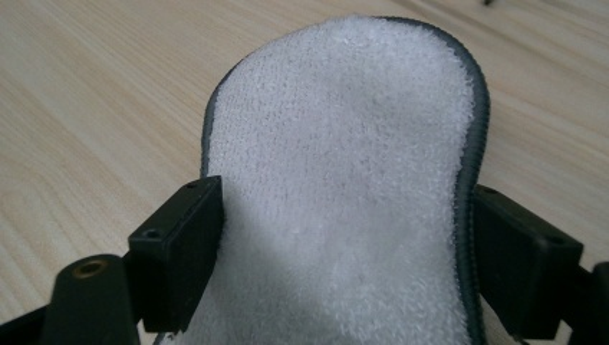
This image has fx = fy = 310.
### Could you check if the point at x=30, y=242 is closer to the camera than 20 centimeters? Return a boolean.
True

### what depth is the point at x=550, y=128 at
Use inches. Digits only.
4.5

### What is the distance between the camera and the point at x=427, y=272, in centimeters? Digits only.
7.6

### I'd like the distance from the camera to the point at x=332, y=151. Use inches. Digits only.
3.6

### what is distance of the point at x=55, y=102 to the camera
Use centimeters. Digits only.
14.1

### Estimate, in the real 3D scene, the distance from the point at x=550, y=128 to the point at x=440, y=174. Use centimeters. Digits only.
6.5

